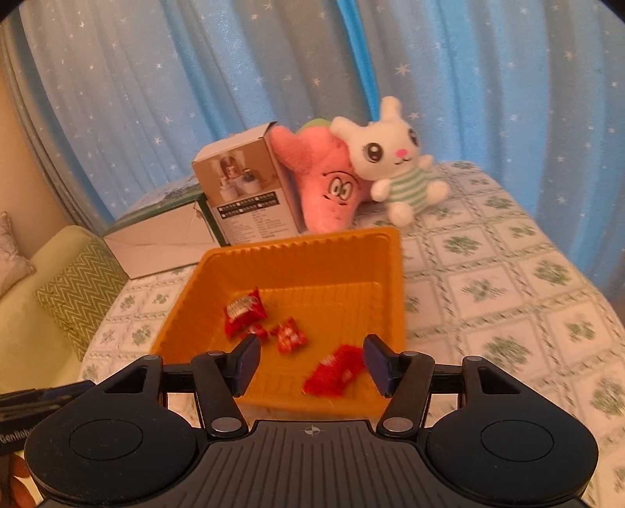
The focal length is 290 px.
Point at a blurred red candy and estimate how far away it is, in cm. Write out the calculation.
Location: (334, 375)
Edge pixels: (322, 360), (348, 385)
Size in pixels = sqrt((348 - 322)**2 + (385 - 360)**2) = 36 px
True size ~ 3.5 cm
Depth = focal length * true size / size in pixels = 290 * 3.5 / 36 = 28.2 cm
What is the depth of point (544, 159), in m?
0.508
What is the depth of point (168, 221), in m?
0.477
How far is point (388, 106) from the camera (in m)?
0.397
